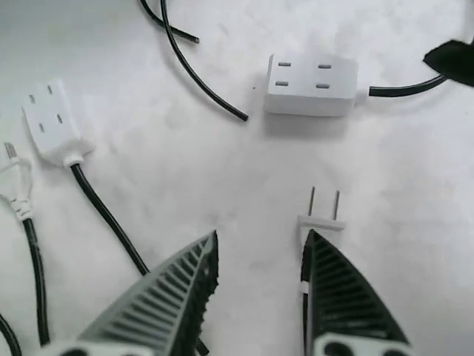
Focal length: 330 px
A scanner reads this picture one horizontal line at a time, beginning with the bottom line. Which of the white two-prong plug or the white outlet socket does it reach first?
The white two-prong plug
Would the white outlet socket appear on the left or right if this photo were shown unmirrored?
Right
